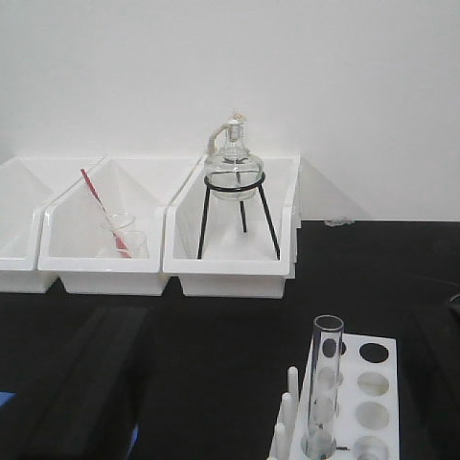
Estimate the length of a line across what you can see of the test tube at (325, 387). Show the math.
Real span ≈ 1.8 cm
Opposite edges: (309, 386), (337, 388)
Apparent span = √((337 - 309)² + (388 - 386)²) = 28 px
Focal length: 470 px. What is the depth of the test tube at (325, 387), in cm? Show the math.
Distance = focal length × real span / apparent span = 470 × 1.8 / 28 = 30.2 cm
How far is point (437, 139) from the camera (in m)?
0.699
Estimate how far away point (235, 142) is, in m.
0.601
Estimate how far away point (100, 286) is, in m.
0.614
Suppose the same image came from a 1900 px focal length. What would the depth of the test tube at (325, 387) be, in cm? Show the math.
Distance = focal length × real span / apparent span = 1900 × 1.8 / 28 = 122.1 cm
